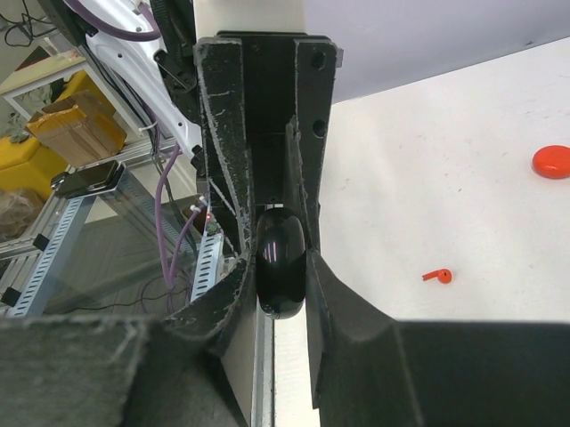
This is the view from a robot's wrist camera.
pixel (296, 41) distance from lens: 16.7 cm
pixel (416, 357) z distance from camera: 3.2 cm
Euclidean distance pixel (416, 357) to pixel (194, 90): 30.5 cm
depth separation pixel (194, 90) to pixel (402, 109): 32.9 cm
pixel (36, 167) distance from lens: 215.3 cm
nearer of pixel (11, 113) and pixel (408, 298): pixel (408, 298)
point-to-point distance pixel (296, 41)–pixel (36, 167): 254.6 cm
line length pixel (11, 113) to pixel (402, 109): 278.8 cm
